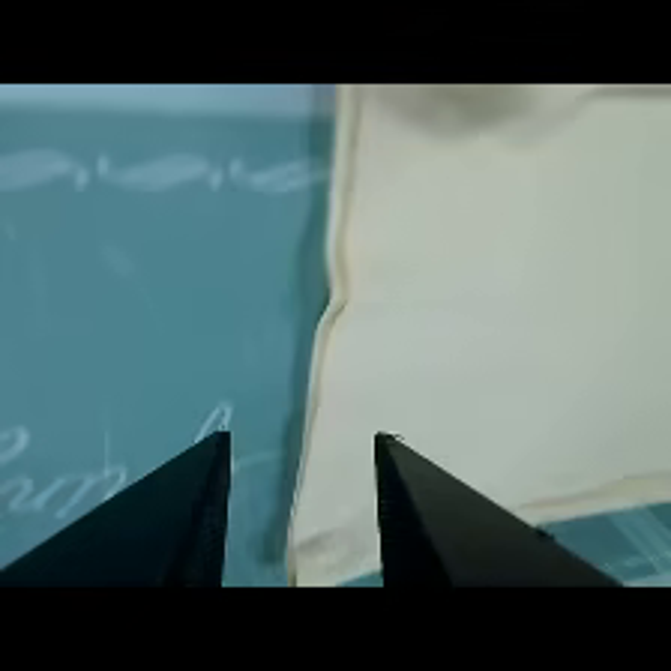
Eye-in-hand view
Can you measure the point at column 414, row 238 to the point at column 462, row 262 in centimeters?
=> 2.3 cm
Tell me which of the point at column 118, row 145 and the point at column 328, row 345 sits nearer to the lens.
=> The point at column 118, row 145
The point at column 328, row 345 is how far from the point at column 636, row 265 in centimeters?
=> 12.6 cm
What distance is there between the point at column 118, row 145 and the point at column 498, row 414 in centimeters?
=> 18.7 cm
